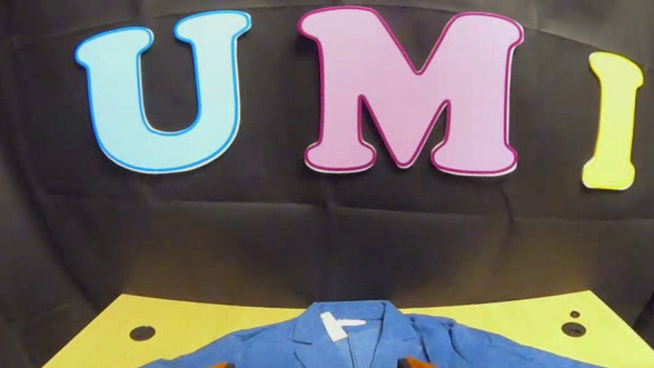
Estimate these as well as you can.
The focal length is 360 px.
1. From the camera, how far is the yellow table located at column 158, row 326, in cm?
The yellow table located at column 158, row 326 sits 59.9 centimetres from the camera.
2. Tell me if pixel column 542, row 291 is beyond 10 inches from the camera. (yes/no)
Yes
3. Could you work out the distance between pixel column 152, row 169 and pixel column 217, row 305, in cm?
distance from pixel column 152, row 169 to pixel column 217, row 305 is roughly 35.3 centimetres
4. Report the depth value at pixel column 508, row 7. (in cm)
Along the camera's viewing axis, pixel column 508, row 7 is 46.2 centimetres out.
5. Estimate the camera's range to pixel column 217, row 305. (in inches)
The depth of pixel column 217, row 305 is 27.3 inches.
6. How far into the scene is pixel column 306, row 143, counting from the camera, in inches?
From where the picture was taken, pixel column 306, row 143 is about 22.7 inches away.
